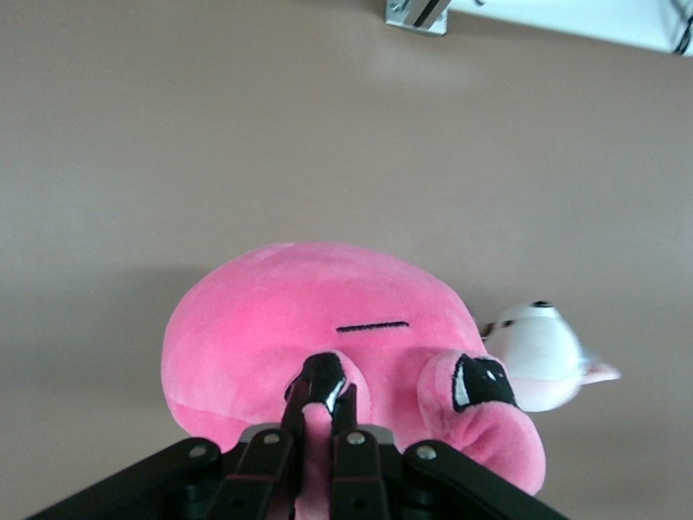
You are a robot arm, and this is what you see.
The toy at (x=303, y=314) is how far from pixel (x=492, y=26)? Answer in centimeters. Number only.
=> 51.6
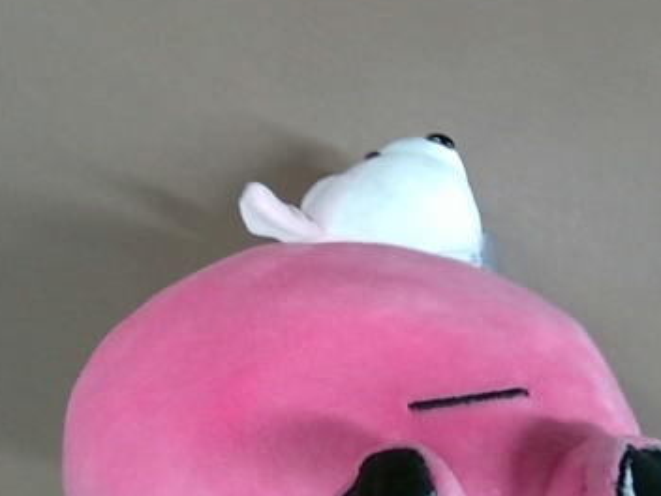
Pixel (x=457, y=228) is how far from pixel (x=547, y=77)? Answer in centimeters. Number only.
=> 22.2
